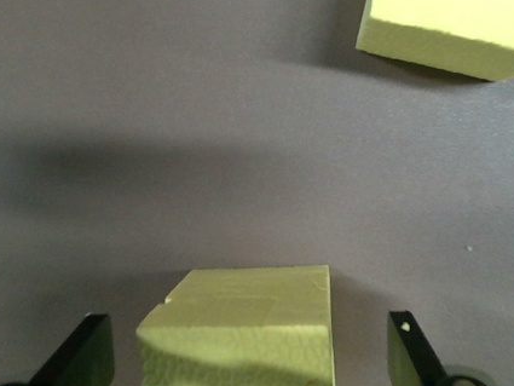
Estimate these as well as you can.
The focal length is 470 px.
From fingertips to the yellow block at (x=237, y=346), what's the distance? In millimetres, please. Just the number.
26

